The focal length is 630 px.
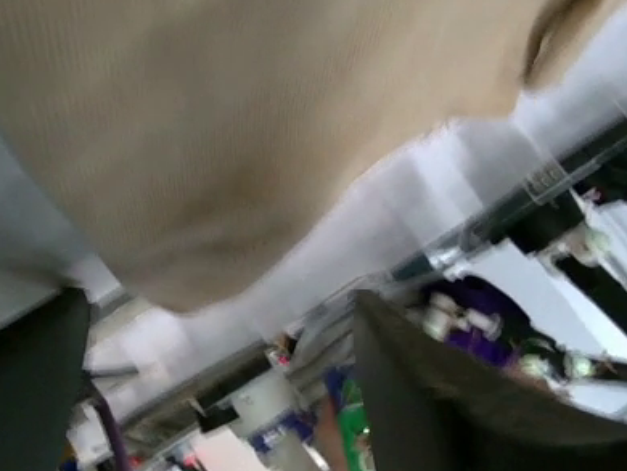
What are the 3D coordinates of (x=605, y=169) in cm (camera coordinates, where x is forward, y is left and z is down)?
(162.4, -70.6, -16.2)

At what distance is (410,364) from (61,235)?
0.065 metres

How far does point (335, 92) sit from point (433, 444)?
0.062 m

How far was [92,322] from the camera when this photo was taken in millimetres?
171

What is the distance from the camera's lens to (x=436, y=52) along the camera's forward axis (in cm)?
13.2

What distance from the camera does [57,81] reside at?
0.066 meters

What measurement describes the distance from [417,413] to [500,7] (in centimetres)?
8.4

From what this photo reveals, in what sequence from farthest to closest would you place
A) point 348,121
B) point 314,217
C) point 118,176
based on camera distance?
1. point 314,217
2. point 348,121
3. point 118,176

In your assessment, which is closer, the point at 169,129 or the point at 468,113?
the point at 169,129

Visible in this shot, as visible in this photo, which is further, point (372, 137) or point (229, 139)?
point (372, 137)

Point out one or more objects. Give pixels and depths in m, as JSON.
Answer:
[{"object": "beige cloth", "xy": [219, 49], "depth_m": 0.081}]

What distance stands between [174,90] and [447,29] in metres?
0.065

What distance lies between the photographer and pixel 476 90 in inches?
6.49

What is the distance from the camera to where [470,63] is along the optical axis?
150 mm

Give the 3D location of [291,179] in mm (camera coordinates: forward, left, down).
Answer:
(128, 5, -11)

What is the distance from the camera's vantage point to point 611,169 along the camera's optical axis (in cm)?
161.7

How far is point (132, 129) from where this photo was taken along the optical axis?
0.278ft

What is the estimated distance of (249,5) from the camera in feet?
0.251
